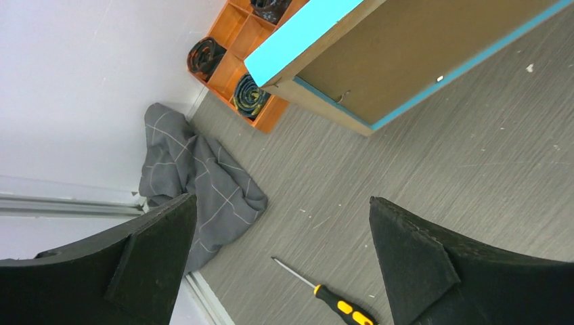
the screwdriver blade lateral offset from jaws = 2.0 cm to the left
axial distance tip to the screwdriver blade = 11.7 cm
